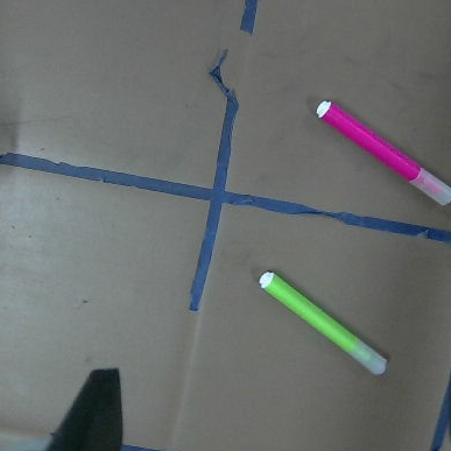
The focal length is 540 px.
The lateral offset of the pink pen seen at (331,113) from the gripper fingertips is 0.06 m to the right.
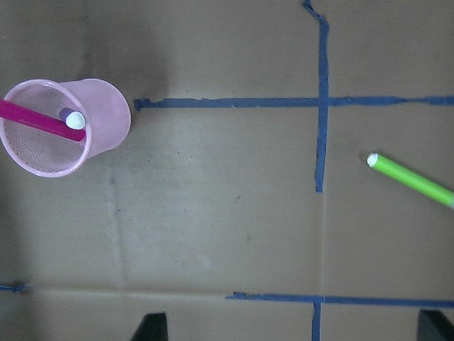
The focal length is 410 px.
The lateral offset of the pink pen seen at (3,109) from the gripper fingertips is 0.24 m to the left.
